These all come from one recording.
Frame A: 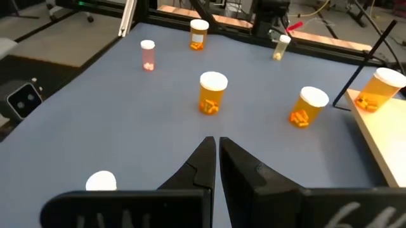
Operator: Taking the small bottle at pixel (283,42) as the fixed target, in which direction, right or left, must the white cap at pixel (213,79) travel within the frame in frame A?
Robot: right
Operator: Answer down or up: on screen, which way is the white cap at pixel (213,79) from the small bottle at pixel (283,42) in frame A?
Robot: down
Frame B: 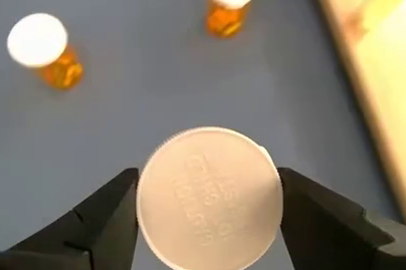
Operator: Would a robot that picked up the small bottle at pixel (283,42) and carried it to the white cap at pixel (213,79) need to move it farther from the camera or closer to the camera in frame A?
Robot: closer
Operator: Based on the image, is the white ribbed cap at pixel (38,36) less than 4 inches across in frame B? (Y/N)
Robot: Y
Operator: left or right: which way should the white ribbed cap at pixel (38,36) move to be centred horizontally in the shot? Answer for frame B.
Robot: right
